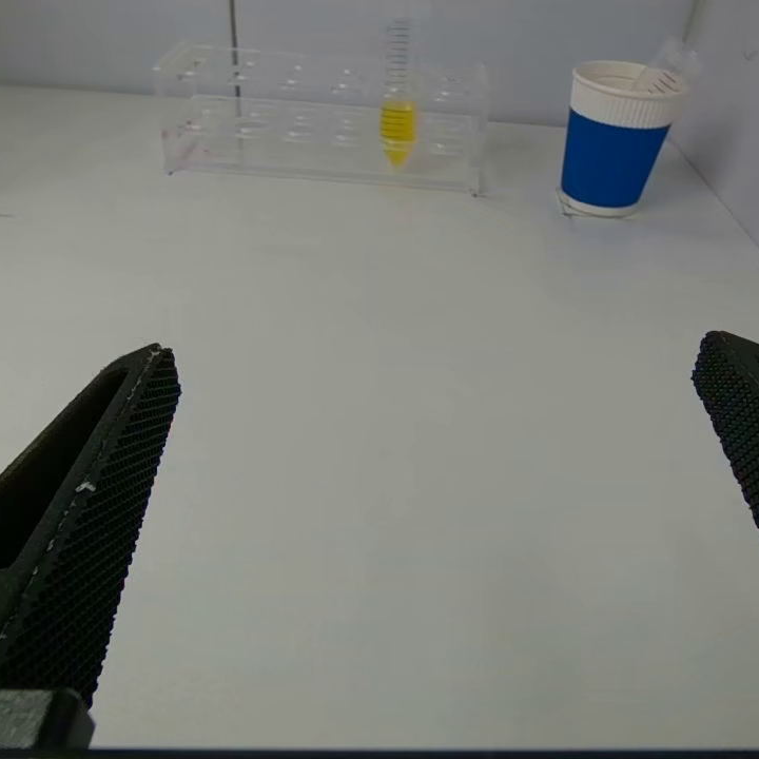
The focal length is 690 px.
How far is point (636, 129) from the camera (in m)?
0.453
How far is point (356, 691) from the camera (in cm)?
21.5
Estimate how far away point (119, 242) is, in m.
0.424
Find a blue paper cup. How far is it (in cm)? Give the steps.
Position in the image: (619, 122)
Opposite edges: (614, 215), (632, 63)
Size in the image = sqrt((632 - 614)**2 + (215 - 63)**2) = 153 px
Real size ~ 11.0 cm
Distance = focal length * real size / size in the image = 690 * 11.0 / 153 = 49.6 cm
